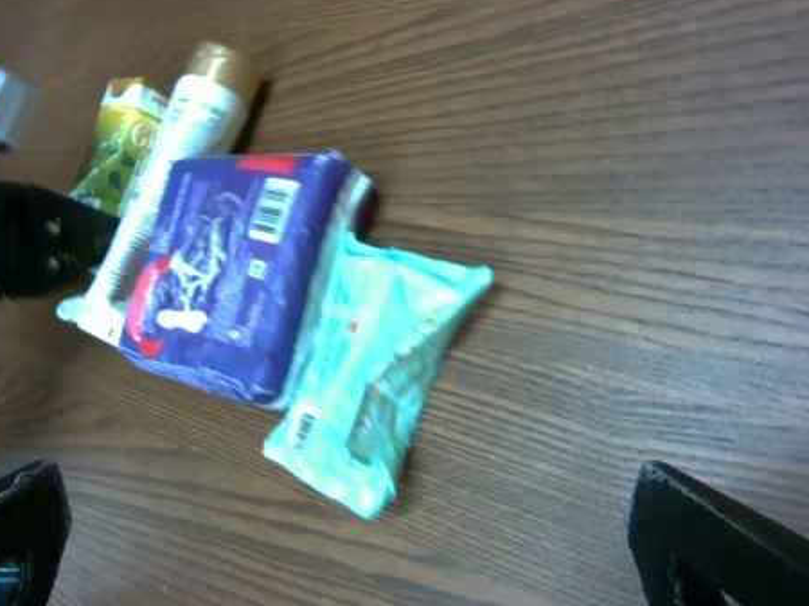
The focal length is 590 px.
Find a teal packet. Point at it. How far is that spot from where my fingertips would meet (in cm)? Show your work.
Where the fingertips would meet: at (343, 493), depth ≈ 9.5 cm
Teal packet: at (400, 297), depth ≈ 27.6 cm
Ahead = object depth - fingertip depth = 27.6 - 9.5 = 18.1 cm
Right of the fingertips ≈ 2.6 cm
Down from the fingertips ≈ -2.6 cm
Distance = √(ahead² + right² + down²) = √(18.1² + 2.6² + (-2.6)²) = 18.5 cm
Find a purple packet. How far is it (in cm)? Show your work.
Pixel: (256, 211)
Opposite edges: (209, 390), (279, 156)
Size in the image = √((279 - 209)² + (390 - 156)²) = 244 px
Real size ≈ 12.3 cm
Distance = focal length × real size / size in the image = 590 × 12.3 / 244 = 29.7 cm
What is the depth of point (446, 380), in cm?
28.0
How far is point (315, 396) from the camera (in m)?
0.282
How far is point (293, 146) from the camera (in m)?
0.371
